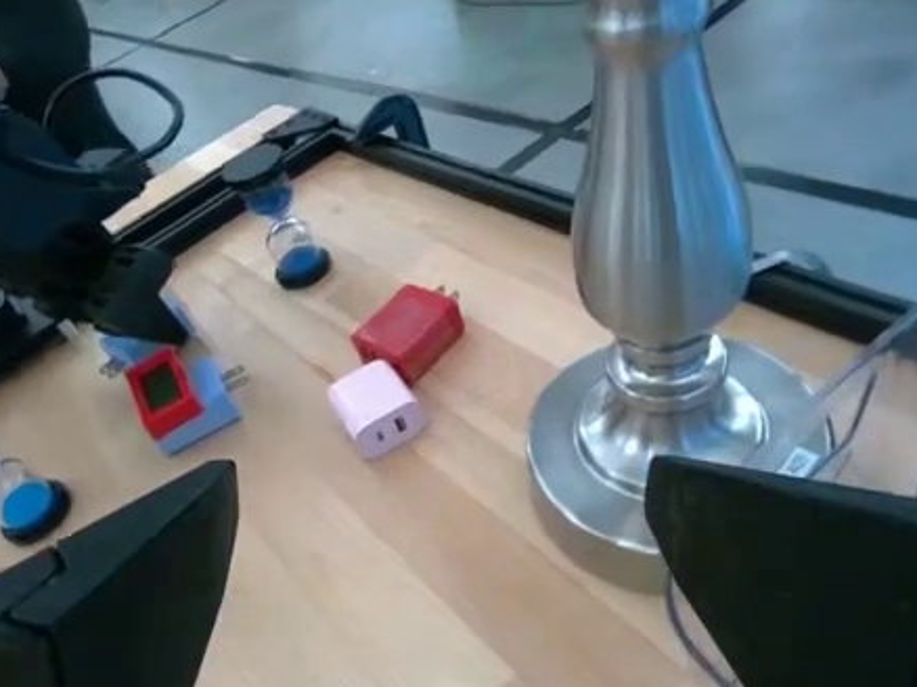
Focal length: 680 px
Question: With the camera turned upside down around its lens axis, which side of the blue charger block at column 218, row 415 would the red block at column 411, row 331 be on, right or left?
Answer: left

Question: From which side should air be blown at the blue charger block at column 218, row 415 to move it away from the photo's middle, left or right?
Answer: right

